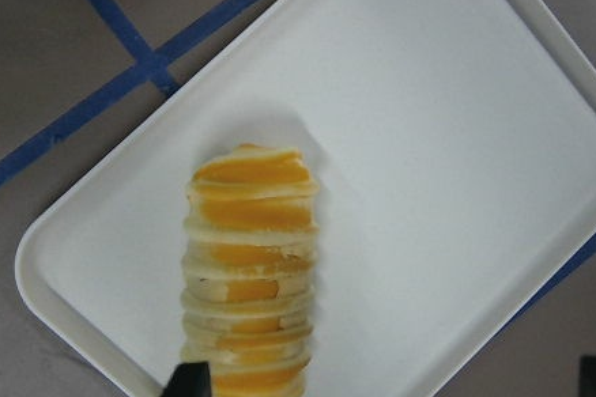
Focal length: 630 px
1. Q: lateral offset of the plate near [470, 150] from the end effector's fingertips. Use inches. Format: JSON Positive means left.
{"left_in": -2.3}
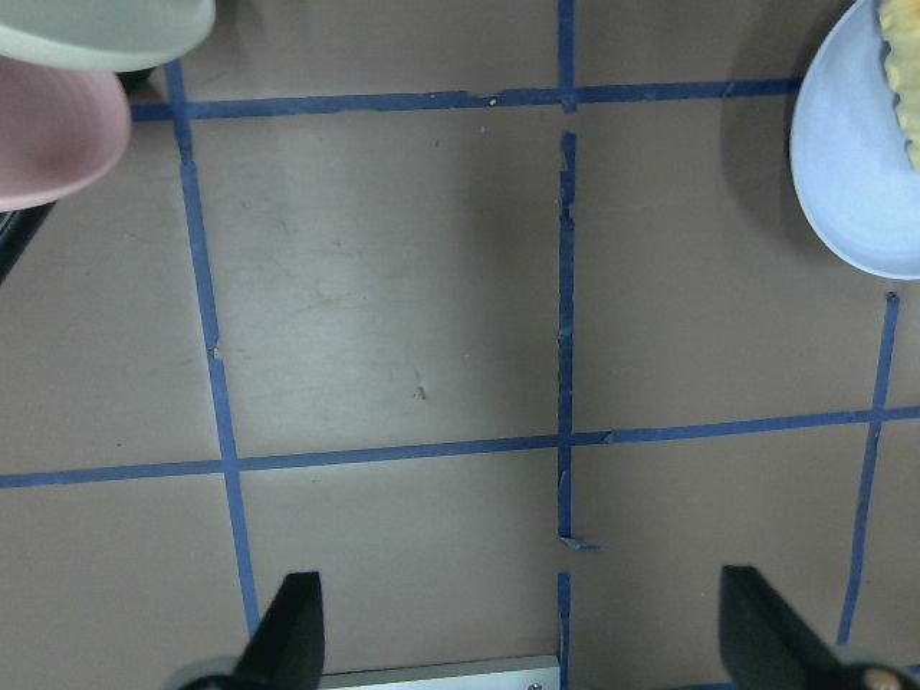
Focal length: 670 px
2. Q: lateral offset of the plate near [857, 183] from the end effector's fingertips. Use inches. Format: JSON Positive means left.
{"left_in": -9.9}
